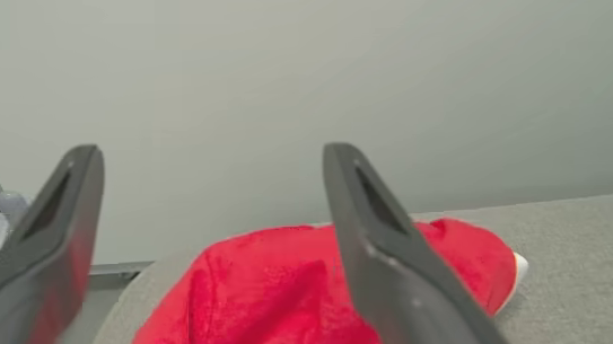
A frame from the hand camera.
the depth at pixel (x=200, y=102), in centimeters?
65.8
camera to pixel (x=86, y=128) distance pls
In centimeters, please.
69.4
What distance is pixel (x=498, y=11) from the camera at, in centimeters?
56.8
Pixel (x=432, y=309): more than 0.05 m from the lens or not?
yes
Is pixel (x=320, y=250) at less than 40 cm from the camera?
yes
